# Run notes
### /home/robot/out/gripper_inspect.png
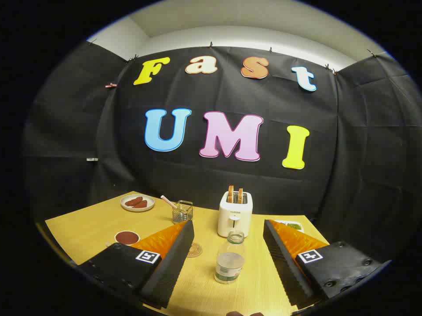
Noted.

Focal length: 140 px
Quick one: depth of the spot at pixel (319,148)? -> ~72.6 cm
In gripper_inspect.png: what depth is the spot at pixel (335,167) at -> ~69.0 cm
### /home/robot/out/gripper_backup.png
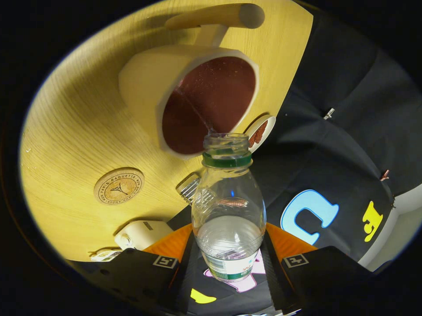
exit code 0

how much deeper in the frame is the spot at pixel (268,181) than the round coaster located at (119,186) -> ~42.5 cm
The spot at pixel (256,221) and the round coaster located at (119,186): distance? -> ~20.5 cm
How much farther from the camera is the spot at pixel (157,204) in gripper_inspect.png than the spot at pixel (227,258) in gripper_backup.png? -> 65.5 cm
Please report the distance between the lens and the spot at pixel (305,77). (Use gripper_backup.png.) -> ~60.8 cm
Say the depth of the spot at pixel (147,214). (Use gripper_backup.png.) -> ~33.1 cm
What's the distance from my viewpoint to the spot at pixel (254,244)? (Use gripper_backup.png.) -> ~8.8 cm
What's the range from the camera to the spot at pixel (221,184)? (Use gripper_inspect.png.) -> ~81.0 cm
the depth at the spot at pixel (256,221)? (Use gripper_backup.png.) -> ~8.9 cm
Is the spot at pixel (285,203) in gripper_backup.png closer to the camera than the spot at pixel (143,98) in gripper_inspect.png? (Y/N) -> Y
